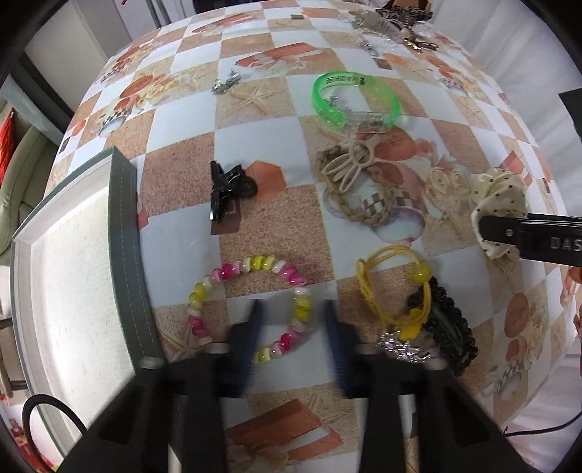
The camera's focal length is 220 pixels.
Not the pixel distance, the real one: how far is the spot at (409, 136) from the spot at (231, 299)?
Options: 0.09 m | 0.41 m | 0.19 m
0.19 m
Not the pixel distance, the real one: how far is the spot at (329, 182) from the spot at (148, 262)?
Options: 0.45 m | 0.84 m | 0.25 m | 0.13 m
0.13 m
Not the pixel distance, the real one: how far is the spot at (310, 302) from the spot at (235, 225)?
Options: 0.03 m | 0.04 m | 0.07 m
0.07 m
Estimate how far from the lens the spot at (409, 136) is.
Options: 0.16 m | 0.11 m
0.16 m
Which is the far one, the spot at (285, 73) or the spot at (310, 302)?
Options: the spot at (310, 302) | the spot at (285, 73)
the spot at (285, 73)
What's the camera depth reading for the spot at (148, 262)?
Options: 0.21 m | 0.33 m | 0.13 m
0.13 m
